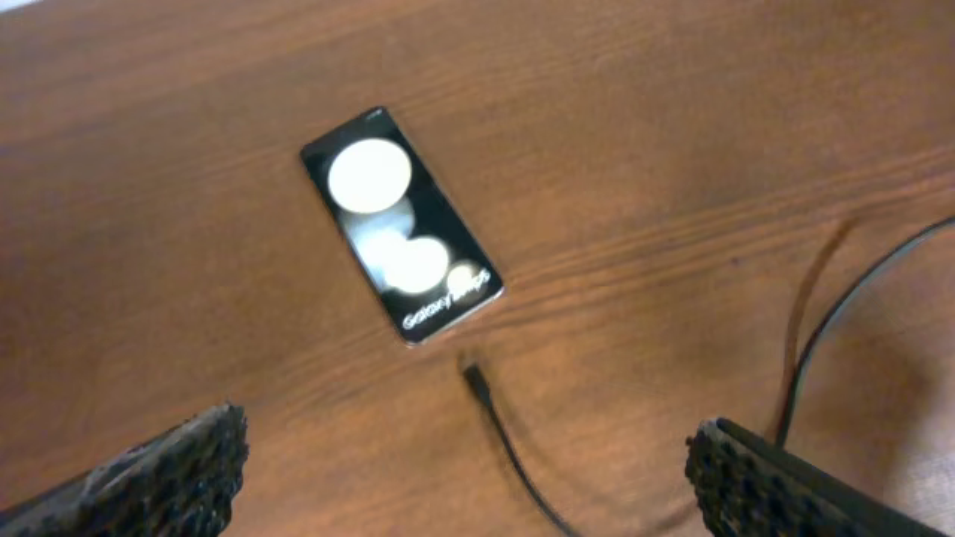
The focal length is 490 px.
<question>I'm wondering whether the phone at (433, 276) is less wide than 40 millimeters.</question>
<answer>No.</answer>
